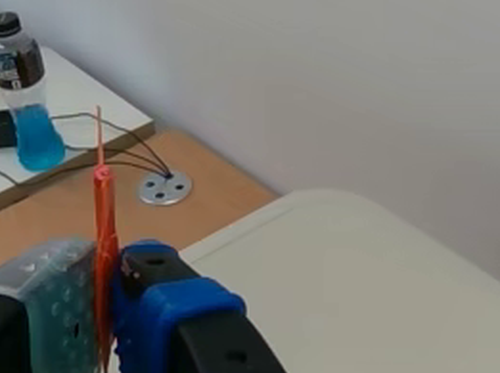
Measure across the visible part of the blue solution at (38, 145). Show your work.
Real size ≈ 9.5 cm
Opposite edges: (26, 106), (46, 167)
Size in pixels = sqrt((46 - 26)^2 + (167 - 106)^2) = 64 px
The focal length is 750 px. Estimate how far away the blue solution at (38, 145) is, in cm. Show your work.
Depth = focal length * real size / size in pixels = 750 * 9.5 / 64 = 111.3 cm
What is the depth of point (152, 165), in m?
1.07
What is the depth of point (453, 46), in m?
0.64
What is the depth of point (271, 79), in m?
0.88
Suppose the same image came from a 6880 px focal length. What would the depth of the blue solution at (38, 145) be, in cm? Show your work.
Depth = focal length * real size / size in pixels = 6880 * 9.5 / 64 = 1021.2 cm
